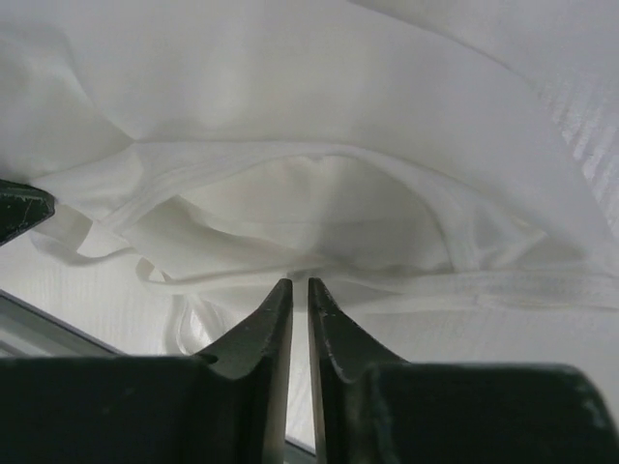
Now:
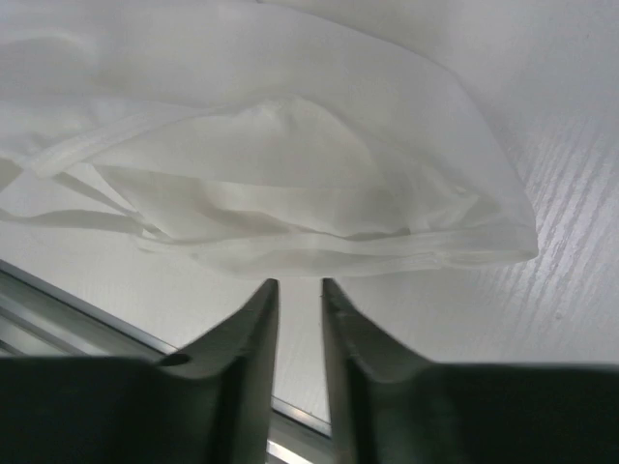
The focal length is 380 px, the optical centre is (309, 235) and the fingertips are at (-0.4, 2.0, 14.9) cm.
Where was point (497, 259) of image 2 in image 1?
[562, 306]
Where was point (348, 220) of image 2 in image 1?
[379, 253]
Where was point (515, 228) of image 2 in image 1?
[598, 279]
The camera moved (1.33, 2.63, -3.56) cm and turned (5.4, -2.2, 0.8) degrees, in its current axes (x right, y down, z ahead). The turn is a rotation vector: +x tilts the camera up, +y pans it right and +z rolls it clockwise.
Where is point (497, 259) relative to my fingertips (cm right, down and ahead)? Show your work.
In image 1: (562, 306)
Lens distortion: small
With the camera's turn undone = (562, 306) rotated by (-5.4, 2.2, -0.8) degrees = (591, 342)
Disparity in x = 591 - 497 = 94 px
Pixels from centre = 591 - 309 = 282 px
Depth = (focal length × move right - pixels from centre × move ahead) / disparity = (380 × 1.33 - 282 × (-3.56)) / 94 = (505.4 - (-1003.92)) / 94 = 1509.32 / 94 = 16.1 cm
Right of the camera = (x - centre x) × depth / focal length = (497 - 309) × 16.1 / 380 = 8.0 cm
Down from the camera = (y - centre y) × depth / focal length = (259 - 235) × 16.1 / 380 = 1.0 cm
Offset = (right, down, depth) - fingertips = (8.0, 1.0, 16.1) - (-0.4, 2.0, 14.9) = (8.4, -1.0, 1.2) cm
Between the fingers? no
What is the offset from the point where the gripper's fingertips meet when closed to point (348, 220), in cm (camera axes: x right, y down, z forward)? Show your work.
In image 1: (379, 253)
Lens distortion: small
With the camera's turn undone = (379, 253) rotated by (-5.4, 2.2, -0.8) degrees = (395, 288)
Disparity in y = 288 - 220 = 68 px
Pixels from centre = 288 - 235 = 53 px
Depth = (focal length × move down - pixels from centre × move ahead) / disparity = (380 × 2.63 - 53 × (-3.56)) / 68 = (999.4 - (-188.68)) / 68 = 1188.08 / 68 = 17.5 cm
Right of the camera = (x - centre x) × depth / focal length = (348 - 309) × 17.5 / 380 = 1.8 cm
Down from the camera = (y - centre y) × depth / focal length = (220 - 235) × 17.5 / 380 = -0.7 cm
Offset = (right, down, depth) - fingertips = (1.8, -0.7, 17.5) - (-0.4, 2.0, 14.9) = (2.2, -2.7, 2.6) cm
Between the fingers? no
